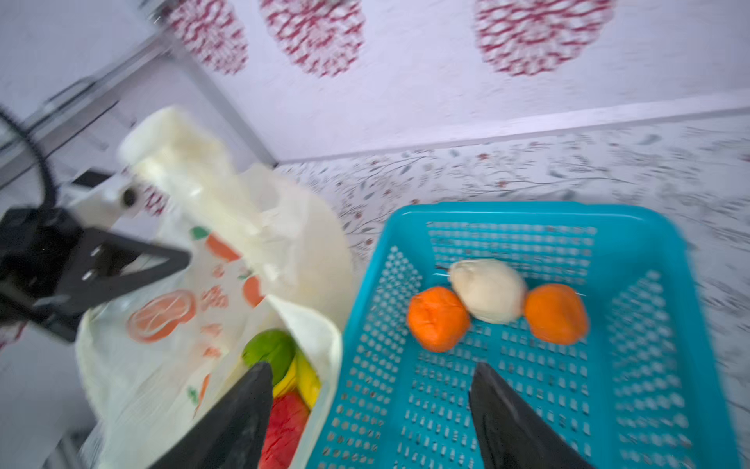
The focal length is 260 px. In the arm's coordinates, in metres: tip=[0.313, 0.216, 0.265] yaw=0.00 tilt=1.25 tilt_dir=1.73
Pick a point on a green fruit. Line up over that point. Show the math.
Green fruit: pixel (270, 347)
Going straight down, the gripper lands at: (477, 446)
Gap right in the picture ≈ -0.240 m
Gap up in the picture ≈ 0.107 m
Picture right, in the arm's axes = (cos(yaw), sin(yaw)) = (cos(0.00), sin(0.00)) = (1.000, 0.000)
Picture up, in the arm's axes = (-sin(yaw), cos(yaw)) = (0.000, 1.000)
Move = gap right · picture right + gap up · picture up = -0.240 · (1.000, 0.000) + 0.107 · (0.000, 1.000) = (-0.240, 0.107) m
New position = tip + move = (0.313, 0.216) + (-0.240, 0.107) = (0.073, 0.323) m
Length of the move = √((-0.240)² + 0.107²) = 0.263 m
Lined up already (within 0.02 m)? 0.263 ≥ 0.02, so no
